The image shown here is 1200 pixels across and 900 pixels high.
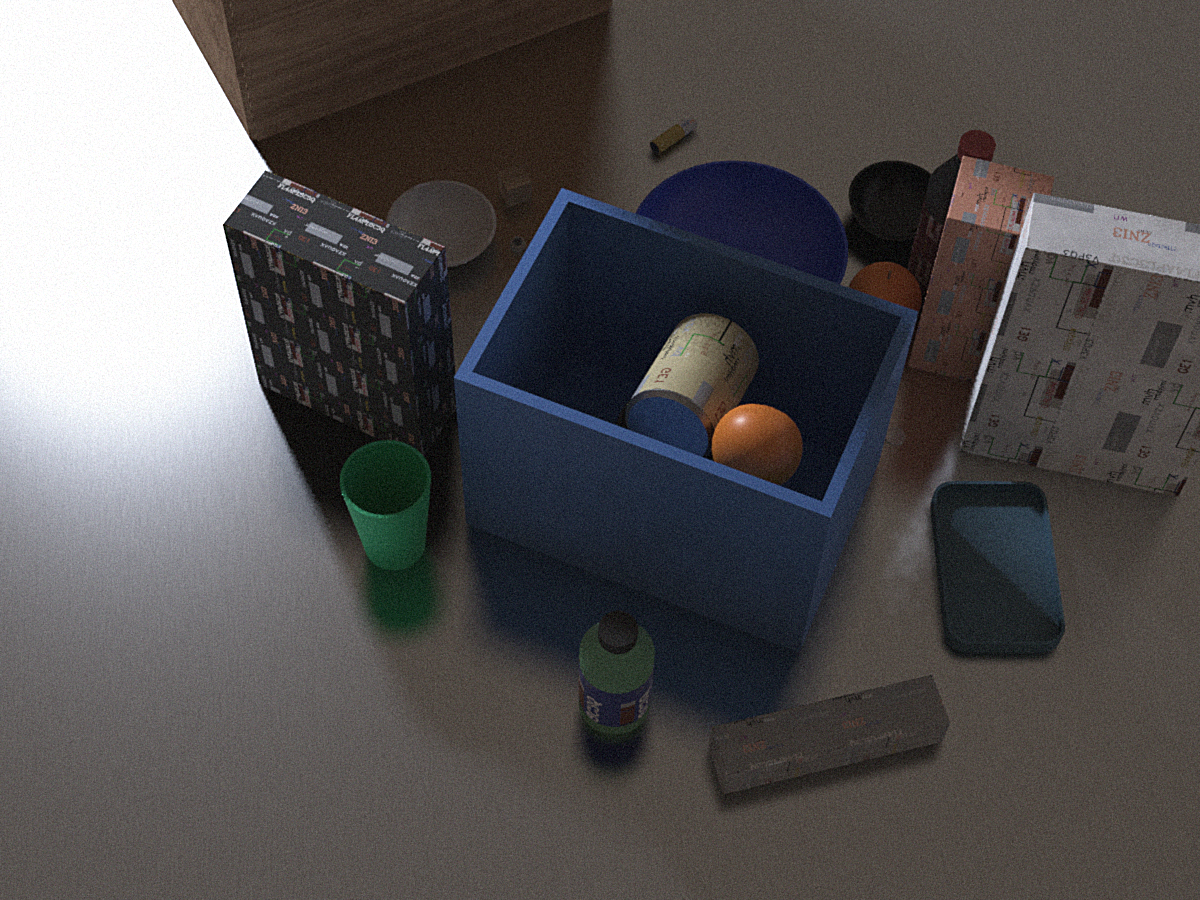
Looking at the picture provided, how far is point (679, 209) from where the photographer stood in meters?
1.81

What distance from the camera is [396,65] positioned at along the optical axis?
189.1 cm

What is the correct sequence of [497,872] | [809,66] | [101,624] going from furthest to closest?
[809,66] > [101,624] > [497,872]

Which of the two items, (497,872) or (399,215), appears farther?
(399,215)

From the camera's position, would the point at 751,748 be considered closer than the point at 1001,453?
Yes

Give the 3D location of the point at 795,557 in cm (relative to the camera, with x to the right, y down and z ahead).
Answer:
(14.7, 8.1, 148.2)

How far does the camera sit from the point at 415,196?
1826mm

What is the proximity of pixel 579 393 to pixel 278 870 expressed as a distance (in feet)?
1.61

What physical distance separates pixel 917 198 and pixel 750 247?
16.9 cm

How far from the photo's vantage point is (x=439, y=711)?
157.0 cm

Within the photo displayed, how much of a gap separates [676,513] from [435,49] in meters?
0.63

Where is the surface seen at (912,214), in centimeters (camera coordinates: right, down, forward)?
(29.2, -22.0, 184.1)

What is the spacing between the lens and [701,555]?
153.9 cm

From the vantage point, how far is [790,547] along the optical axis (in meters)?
1.47

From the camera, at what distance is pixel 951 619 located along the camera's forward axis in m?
1.62

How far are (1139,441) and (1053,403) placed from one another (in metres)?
0.08

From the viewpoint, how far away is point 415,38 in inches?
73.80

